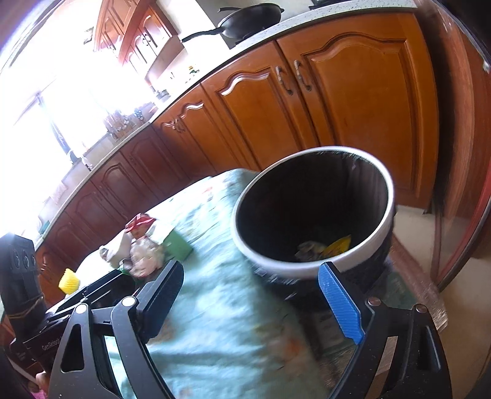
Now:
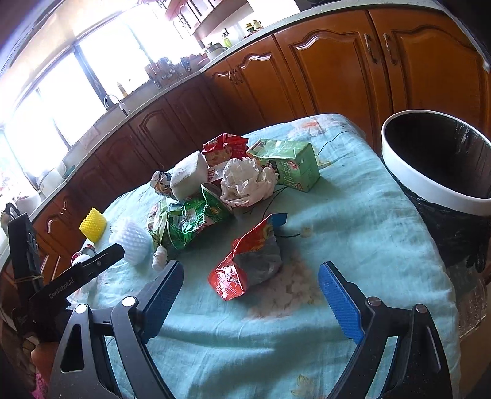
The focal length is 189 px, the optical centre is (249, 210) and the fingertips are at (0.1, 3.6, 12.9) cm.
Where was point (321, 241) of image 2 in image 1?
[180, 300]
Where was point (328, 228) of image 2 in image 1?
[185, 291]
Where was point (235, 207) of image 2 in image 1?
[138, 277]
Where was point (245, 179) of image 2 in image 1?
[142, 257]
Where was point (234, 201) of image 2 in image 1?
[137, 273]
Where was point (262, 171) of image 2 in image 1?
[151, 250]
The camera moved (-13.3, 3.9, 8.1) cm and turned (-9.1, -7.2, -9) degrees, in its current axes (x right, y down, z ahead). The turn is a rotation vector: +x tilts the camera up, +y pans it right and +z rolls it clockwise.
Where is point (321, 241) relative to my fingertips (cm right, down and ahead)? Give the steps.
Match in image 1: (180, 300)
Lens distortion: too large to triangulate
Depth by eye ≈ 14.7 cm
Right of the camera ≈ 5.9 cm
Down from the camera ≈ 2.5 cm
Offset = (right, down, depth) - fingertips = (5.9, 2.5, 14.7) - (0.1, 3.6, 12.9) = (5.8, -1.1, 1.8) cm
Would closing now pinch that exact spot? no
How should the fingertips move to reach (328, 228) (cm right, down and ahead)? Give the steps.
Match in image 1: (185, 291)
Lens distortion: too large to triangulate
Depth by eye ≈ 15.1 cm
Right of the camera ≈ 6.7 cm
Down from the camera ≈ 1.5 cm
Offset = (right, down, depth) - fingertips = (6.7, 1.5, 15.1) - (0.1, 3.6, 12.9) = (6.6, -2.1, 2.2) cm
Would closing now pinch that exact spot? no
